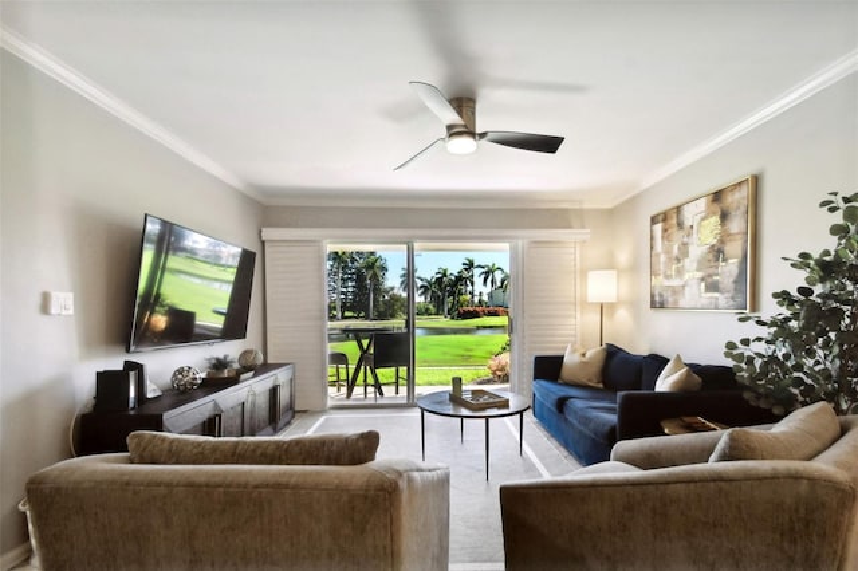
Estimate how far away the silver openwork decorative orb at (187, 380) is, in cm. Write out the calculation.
Endpoints: (171, 377), (203, 377)
Actual span ≈ 22.4 cm
Apparent span = 203 - 171 = 32 px
Focal length ≈ 400 px
Distance from the camera = focal length * actual span / apparent span = 400 * 22.4 / 32 = 280.0 cm
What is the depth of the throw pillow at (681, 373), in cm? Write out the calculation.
Endpoints: (655, 382), (702, 382)
Actual span ≈ 29.6 cm
Apparent span = 702 - 655 = 47 px
Distance from the camera = focal length * actual span / apparent span = 400 * 29.6 / 47 = 251.9 cm
